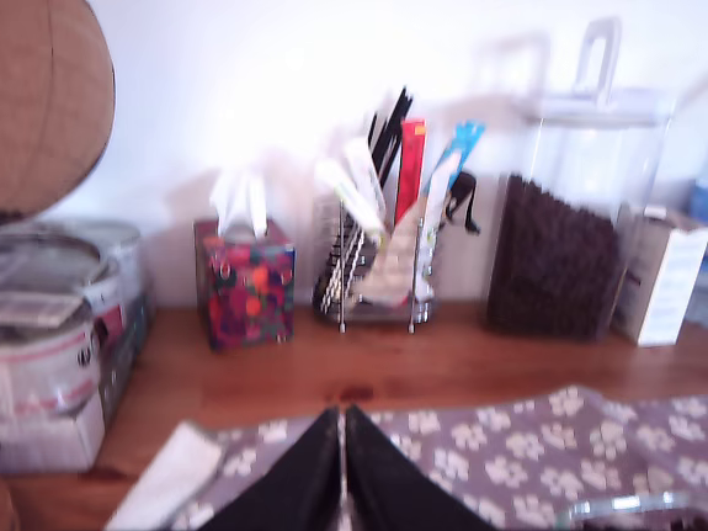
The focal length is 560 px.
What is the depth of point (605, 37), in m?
0.655
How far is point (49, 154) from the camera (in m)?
0.438
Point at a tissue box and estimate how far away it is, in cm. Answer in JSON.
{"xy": [246, 290], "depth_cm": 60.6}
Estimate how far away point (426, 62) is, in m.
0.645
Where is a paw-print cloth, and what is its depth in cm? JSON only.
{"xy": [560, 431], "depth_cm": 51.1}
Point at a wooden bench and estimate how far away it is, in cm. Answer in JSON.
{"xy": [413, 362], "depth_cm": 61.9}
